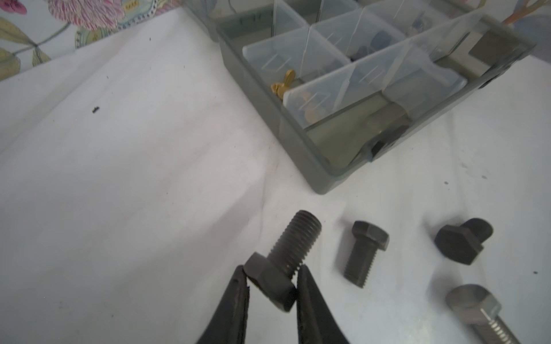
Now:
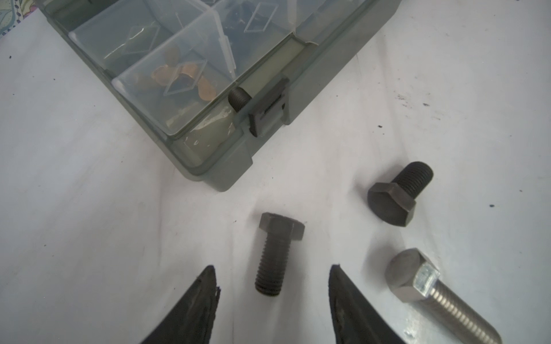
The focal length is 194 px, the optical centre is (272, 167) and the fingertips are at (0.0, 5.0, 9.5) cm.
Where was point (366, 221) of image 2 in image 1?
[431, 253]
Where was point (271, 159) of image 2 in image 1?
[356, 181]
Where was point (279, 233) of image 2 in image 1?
[376, 239]
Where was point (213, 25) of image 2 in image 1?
[348, 73]
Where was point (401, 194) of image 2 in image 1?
[472, 237]
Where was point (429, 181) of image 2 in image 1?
[489, 235]
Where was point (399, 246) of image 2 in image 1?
[458, 280]
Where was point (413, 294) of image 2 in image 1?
[478, 317]
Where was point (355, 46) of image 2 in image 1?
[435, 117]
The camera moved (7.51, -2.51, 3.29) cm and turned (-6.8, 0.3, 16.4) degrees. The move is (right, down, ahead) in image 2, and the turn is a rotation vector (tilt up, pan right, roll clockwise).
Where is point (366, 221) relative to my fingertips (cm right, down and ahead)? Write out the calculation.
Same point in image 1: (431, 253)
Lens distortion: small
Without the rotation = (431, 253) rotated by (6.8, -0.3, -16.4) degrees = (439, 181)
Disparity in x = 439 - 366 = 73 px
Pixels from centre = 439 - 272 = 167 px
Depth = (focal length * move right - pixels from centre * move ahead) / disparity = (194 * 7.51 - 167 * 3.29) / 73 = (1456.94 - 549.43) / 73 = 907.51 / 73 = 12.4 cm
Right of the camera: about 6.0 cm
Down from the camera: about 3.3 cm
Offset = (right, down, depth) - fingertips = (6.0, 3.3, 12.4) - (0.0, 5.0, 9.5) = (6.0, -1.7, 2.9) cm
Would the fingertips close on that exact spot? no
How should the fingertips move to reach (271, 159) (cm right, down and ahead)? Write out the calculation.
Same point in image 1: (356, 181)
Lens distortion: small
Without the rotation = (356, 181) rotated by (6.8, -0.3, -16.4) degrees = (353, 134)
Disparity in x = 353 - 271 = 82 px
Pixels from centre = 353 - 272 = 81 px
Depth = (focal length * move right - pixels from centre * move ahead) / disparity = (194 * 7.51 - 81 * 3.29) / 82 = (1456.94 - 266.49) / 82 = 1190.45 / 82 = 14.5 cm
Right of the camera = (x - centre x) * depth / focal length = (271 - 272) * 14.5 / 194 = -0.1 cm
Down from the camera = (y - centre y) * depth / focal length = (159 - 167) * 14.5 / 194 = -0.6 cm
Offset = (right, down, depth) - fingertips = (-0.1, -0.6, 14.5) - (0.0, 5.0, 9.5) = (-0.1, -5.6, 5.0) cm
Would the fingertips close on that exact spot? no
